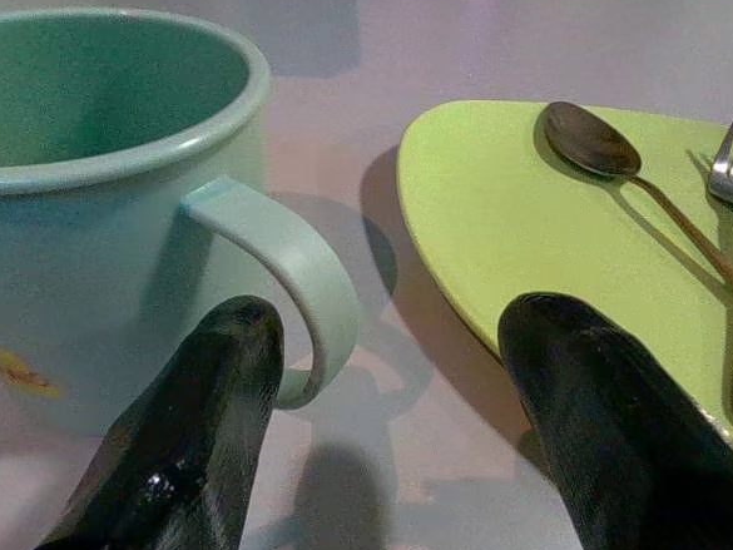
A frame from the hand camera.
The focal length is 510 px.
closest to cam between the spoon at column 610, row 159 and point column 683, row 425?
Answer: Point column 683, row 425 is nearer.
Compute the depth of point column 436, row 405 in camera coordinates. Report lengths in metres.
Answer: The depth is 0.147 m.
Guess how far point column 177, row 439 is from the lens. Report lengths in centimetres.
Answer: Estimated at 6.1 cm.
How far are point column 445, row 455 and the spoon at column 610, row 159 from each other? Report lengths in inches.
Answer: About 6.9 in apart.
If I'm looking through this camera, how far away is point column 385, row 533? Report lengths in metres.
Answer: Close to 0.122 m.
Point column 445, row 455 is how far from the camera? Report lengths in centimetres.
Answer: Maybe 13.6 cm.
